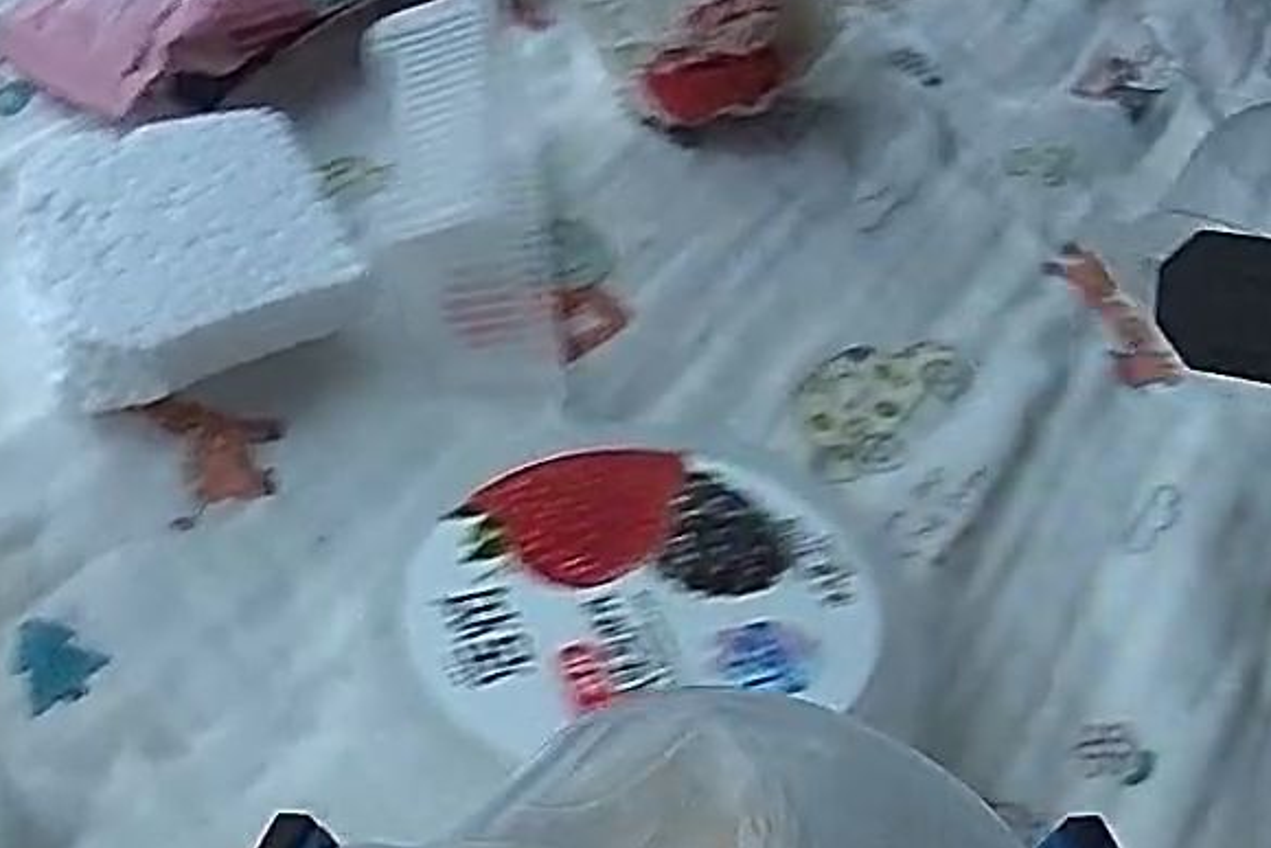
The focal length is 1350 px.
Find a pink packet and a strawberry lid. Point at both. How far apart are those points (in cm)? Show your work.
Pink packet: pixel (213, 9), depth ≈ 27.6 cm
Strawberry lid: pixel (640, 579), depth ≈ 21.3 cm
Gap in the image plane ≈ 15.7 cm
Depth gap = 27.6 - 21.3 = 6.3 cm
Total distance = sqrt(gap in the image plane^2 + depth gap^2) = sqrt(15.7^2 + 6.3^2) = 16.9 cm
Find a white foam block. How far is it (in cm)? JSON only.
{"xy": [180, 272], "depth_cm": 23.4}
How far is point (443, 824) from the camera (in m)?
0.21
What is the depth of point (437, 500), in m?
0.25
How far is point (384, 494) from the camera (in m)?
0.25
